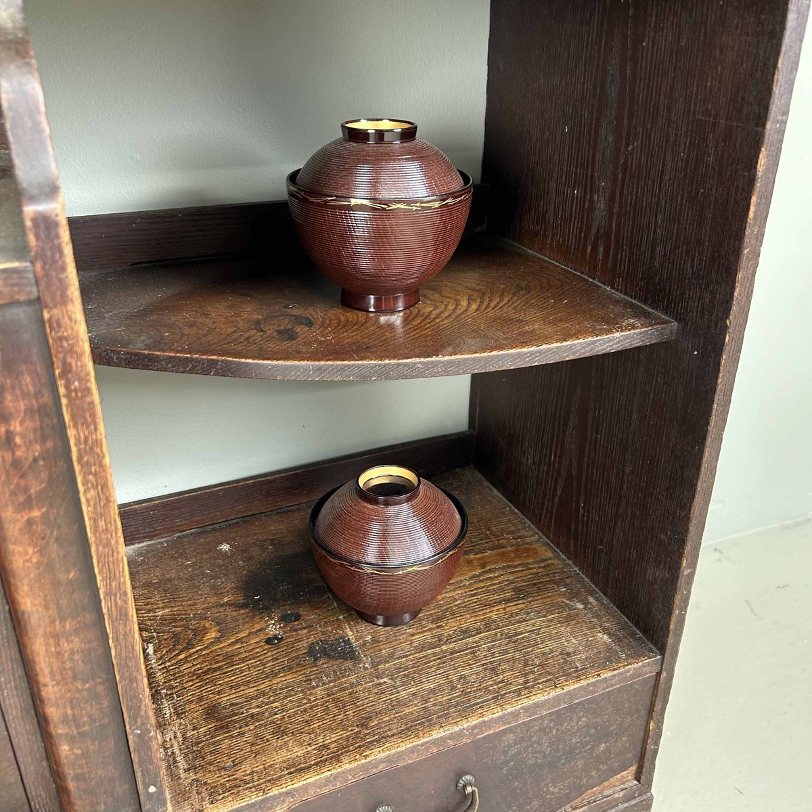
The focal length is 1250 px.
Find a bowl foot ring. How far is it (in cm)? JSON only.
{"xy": [379, 300], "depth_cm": 77.9}
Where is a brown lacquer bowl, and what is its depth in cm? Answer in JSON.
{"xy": [380, 211], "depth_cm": 72.8}
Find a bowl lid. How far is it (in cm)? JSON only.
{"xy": [379, 164], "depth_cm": 73.4}
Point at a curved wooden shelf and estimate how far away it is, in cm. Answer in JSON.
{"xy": [354, 342], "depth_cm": 74.1}
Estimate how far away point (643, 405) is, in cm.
82.4
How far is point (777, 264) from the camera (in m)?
1.125
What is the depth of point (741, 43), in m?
0.690
